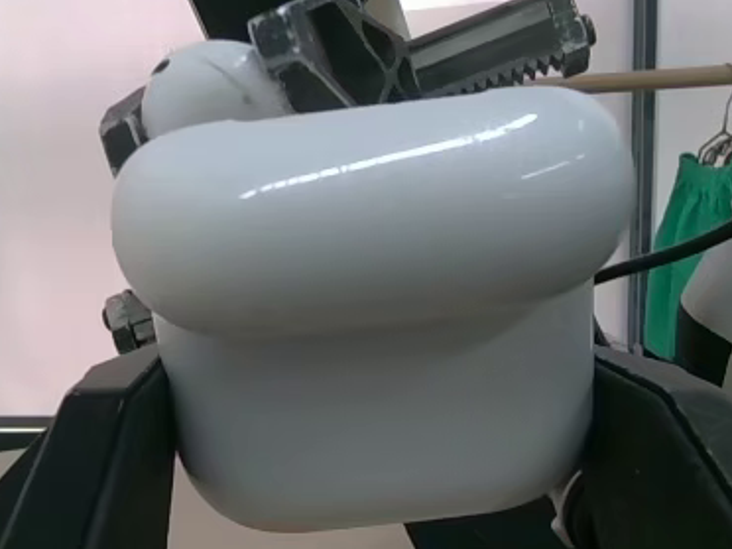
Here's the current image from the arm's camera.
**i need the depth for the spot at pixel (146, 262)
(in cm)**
About 7.5cm.

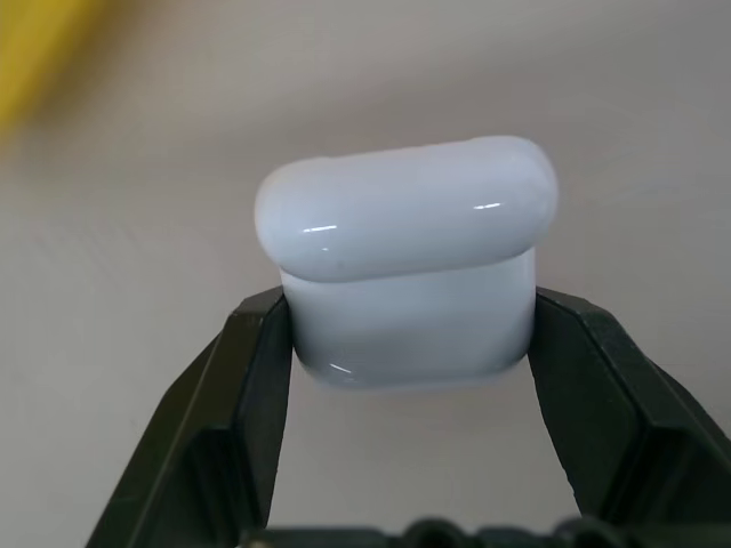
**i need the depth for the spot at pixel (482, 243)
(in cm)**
About 7.3cm.

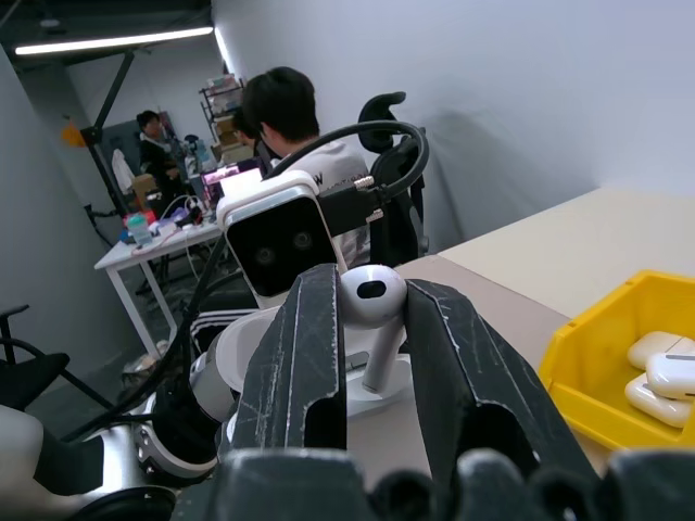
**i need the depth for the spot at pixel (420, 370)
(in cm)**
About 8.2cm.

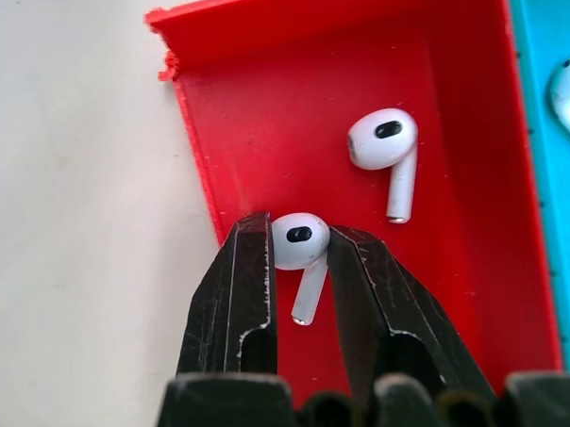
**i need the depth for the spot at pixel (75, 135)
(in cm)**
About 10.5cm.

